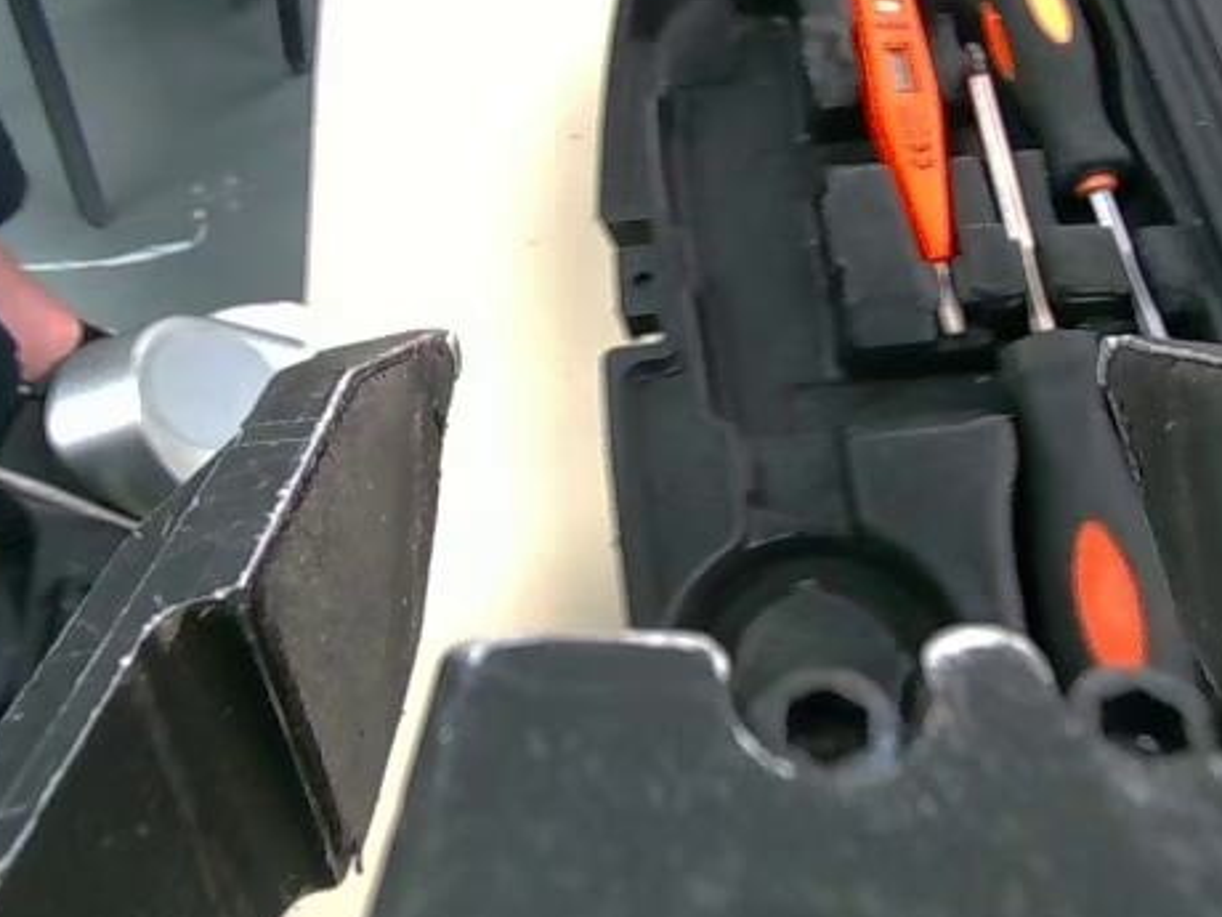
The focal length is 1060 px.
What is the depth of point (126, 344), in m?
0.400
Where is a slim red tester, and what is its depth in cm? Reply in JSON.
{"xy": [893, 75], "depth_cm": 27.5}
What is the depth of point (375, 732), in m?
0.075
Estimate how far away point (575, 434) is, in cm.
25.4
